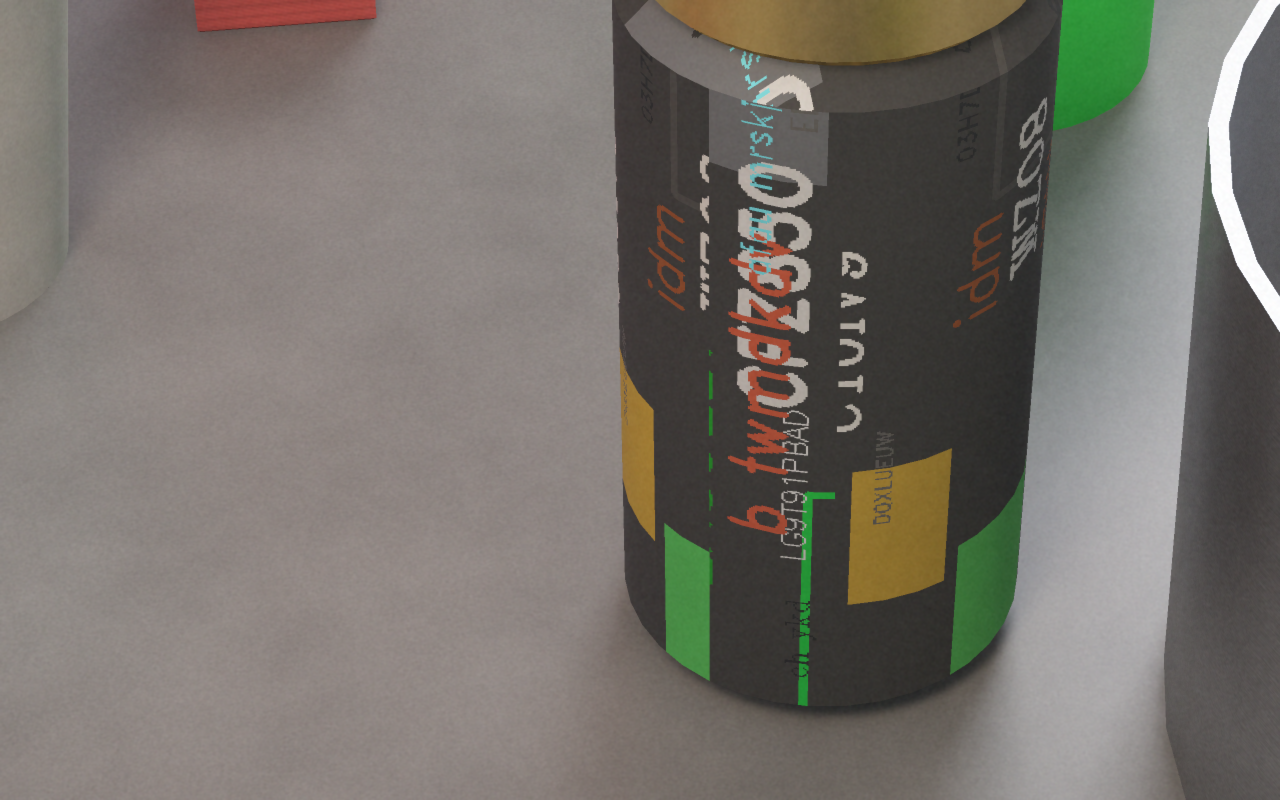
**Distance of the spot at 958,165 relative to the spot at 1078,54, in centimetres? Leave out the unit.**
20.0

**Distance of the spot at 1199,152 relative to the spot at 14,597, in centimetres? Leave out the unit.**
26.2

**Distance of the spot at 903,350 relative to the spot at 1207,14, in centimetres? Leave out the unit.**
24.3

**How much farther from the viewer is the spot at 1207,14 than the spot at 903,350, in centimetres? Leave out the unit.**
21.5

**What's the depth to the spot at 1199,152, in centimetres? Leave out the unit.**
71.4

